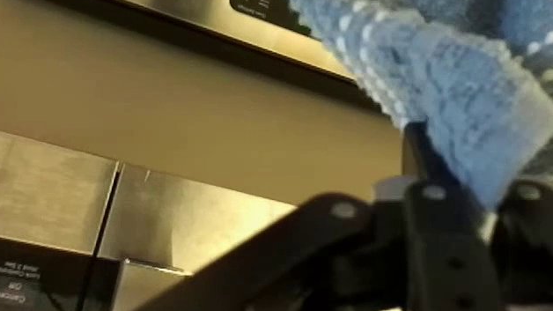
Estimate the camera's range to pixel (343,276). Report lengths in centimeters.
approximately 12.0 centimeters
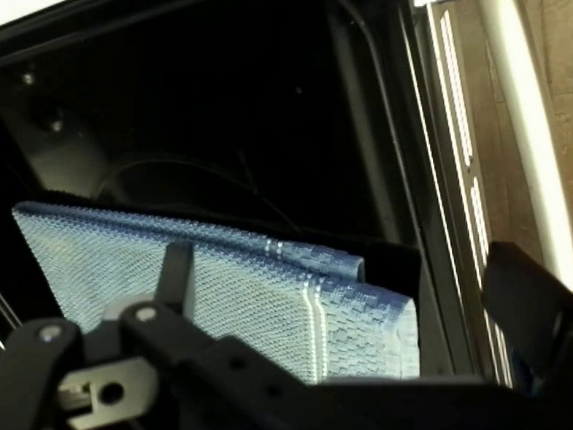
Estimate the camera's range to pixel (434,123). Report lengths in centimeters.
approximately 29.8 centimeters
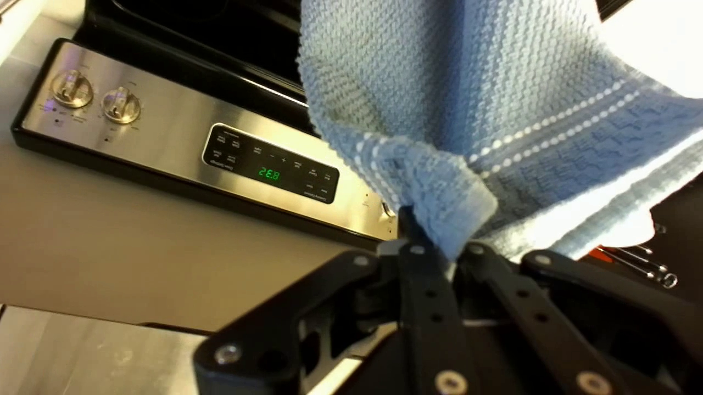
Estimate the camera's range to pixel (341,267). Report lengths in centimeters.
approximately 11.8 centimeters
